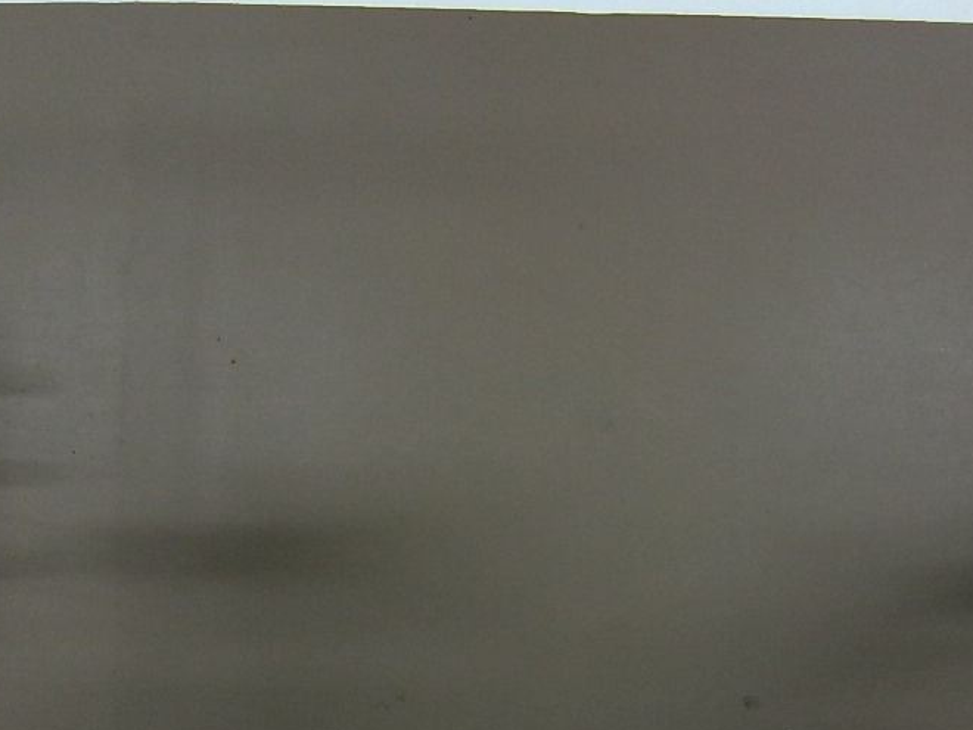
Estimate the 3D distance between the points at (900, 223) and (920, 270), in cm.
4.5
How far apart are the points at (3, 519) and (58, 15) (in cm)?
44.5
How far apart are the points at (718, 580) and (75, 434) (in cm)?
55.6
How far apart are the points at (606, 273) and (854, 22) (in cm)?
31.3
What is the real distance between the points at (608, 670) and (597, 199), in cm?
40.5
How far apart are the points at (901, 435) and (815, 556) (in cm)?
12.7
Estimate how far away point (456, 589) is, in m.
0.84
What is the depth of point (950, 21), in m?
0.88
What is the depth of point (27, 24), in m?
0.89
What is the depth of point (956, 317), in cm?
87.0
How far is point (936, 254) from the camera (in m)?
0.87
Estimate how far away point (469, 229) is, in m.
0.88
